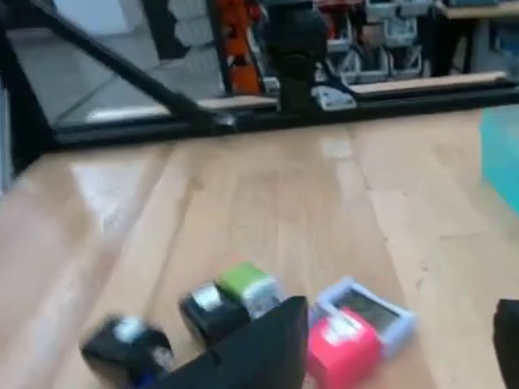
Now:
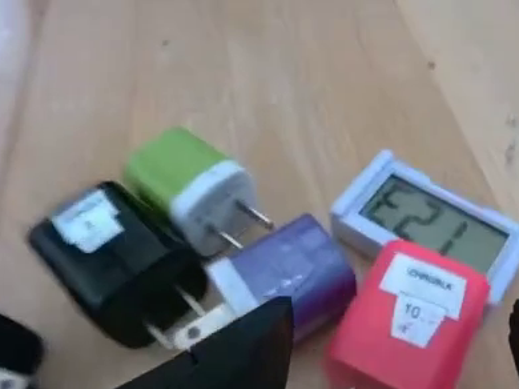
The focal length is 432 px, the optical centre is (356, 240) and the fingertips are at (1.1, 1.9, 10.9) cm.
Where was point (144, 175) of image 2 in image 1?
[229, 280]
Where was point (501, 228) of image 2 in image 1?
[397, 313]
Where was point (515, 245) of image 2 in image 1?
[402, 320]
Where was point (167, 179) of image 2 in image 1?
[240, 282]
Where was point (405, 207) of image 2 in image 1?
[353, 301]
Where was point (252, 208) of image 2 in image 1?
[278, 299]
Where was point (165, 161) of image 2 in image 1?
[240, 275]
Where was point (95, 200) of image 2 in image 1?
[210, 287]
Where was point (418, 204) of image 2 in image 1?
[361, 302]
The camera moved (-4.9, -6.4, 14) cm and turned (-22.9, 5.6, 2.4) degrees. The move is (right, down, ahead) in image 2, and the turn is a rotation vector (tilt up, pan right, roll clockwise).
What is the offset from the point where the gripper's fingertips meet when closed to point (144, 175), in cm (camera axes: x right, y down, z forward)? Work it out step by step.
Same point in image 1: (229, 280)
Lens distortion: small
Without the rotation = (229, 280) rotated by (22.9, -5.6, -2.4) degrees = (173, 108)
Shift in y = 108 - 175 = -67 px
Pixels from centre = 108 - 240 = -132 px
Depth = (focal length * move down - pixels from centre * move ahead) / shift = (432 * (-6.4) - (-132) * 14) / (-67) = (-2764.8 - (-1848)) / (-67) = -916.8 / (-67) = 13.7 cm
Right of the camera = (x - centre x) * depth / focal length = (144 - 356) * 13.7 / 432 = -6.7 cm
Down from the camera = (y - centre y) * depth / focal length = (175 - 240) * 13.7 / 432 = -2.1 cm
From the fingertips = (right, down, depth) - fingertips = (-6.7, -2.1, 13.7) - (1.1, 1.9, 10.9) = (-7.8, -4.0, 2.8) cm
If I closed now, would that point be between the fingertips? no
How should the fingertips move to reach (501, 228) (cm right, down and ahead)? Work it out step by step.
Same point in image 1: (397, 313)
Lens distortion: small
Without the rotation = (397, 313) rotated by (22.9, -5.6, -2.4) degrees = (354, 137)
Shift in x = 354 - 501 = -147 px
Pixels from centre = 354 - 356 = -2 px
Depth = (focal length * move right - pixels from centre * move ahead) / shift = (432 * (-4.9) - (-2) * 14) / (-147) = (-2116.8 - (-28)) / (-147) = -2088.8 / (-147) = 14.2 cm
Right of the camera = (x - centre x) * depth / focal length = (501 - 356) * 14.2 / 432 = 4.8 cm
Down from the camera = (y - centre y) * depth / focal length = (228 - 240) * 14.2 / 432 = -0.4 cm
From the fingertips = (right, down, depth) - fingertips = (4.8, -0.4, 14.2) - (1.1, 1.9, 10.9) = (3.7, -2.3, 3.3) cm
If I closed now, would that point be between the fingertips? no
